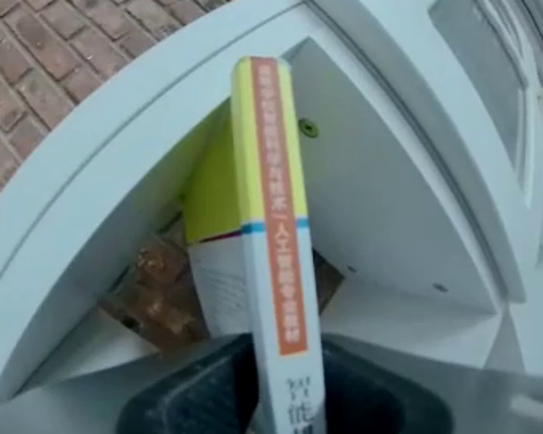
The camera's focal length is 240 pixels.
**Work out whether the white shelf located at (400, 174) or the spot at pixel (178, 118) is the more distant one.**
white shelf located at (400, 174)

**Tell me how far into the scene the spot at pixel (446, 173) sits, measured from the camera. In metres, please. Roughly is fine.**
0.12

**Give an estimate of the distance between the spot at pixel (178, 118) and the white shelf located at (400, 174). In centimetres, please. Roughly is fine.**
12

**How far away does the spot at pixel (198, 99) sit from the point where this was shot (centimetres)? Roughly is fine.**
7

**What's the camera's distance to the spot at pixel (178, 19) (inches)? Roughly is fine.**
14

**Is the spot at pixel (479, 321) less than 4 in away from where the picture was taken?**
No.

